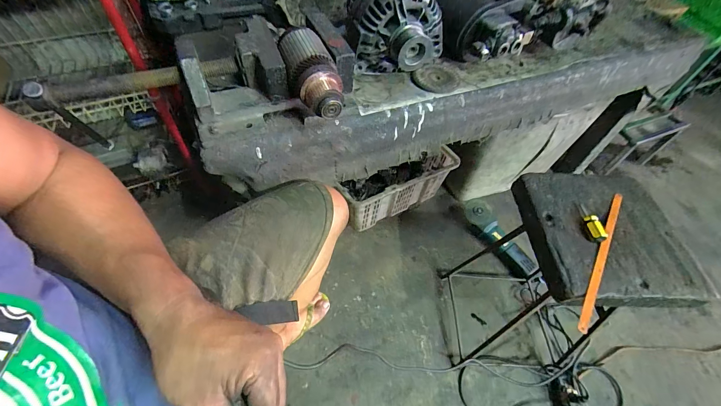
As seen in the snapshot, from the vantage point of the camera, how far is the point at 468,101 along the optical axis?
636 mm

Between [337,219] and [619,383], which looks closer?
[337,219]

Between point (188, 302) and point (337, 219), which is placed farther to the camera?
point (337, 219)

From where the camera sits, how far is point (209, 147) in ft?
1.573

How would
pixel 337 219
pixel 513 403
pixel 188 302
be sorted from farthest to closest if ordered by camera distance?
pixel 513 403 → pixel 337 219 → pixel 188 302

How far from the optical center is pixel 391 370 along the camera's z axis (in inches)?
32.63

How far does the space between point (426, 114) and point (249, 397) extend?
1.717 ft

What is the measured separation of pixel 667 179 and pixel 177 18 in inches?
71.79

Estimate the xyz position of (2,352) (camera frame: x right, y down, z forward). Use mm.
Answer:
(-212, 88, 191)

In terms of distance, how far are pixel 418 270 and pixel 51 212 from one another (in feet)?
2.879

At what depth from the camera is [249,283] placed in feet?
1.446

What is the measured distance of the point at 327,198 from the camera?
528mm

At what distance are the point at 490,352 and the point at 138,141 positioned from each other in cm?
120.2

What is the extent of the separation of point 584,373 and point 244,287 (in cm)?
91.3

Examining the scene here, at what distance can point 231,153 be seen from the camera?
0.492 metres

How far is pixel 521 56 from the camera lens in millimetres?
721

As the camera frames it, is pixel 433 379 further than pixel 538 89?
Yes

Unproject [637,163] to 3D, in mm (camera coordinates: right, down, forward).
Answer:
(1159, -164, 1350)

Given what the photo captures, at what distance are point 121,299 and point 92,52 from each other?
94.1 cm

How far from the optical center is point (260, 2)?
0.682m

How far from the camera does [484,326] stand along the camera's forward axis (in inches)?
36.01

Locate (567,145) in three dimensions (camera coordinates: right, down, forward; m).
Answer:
(0.681, -0.188, 1.063)

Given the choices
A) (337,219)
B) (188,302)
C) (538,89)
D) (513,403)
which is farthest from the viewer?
(513,403)
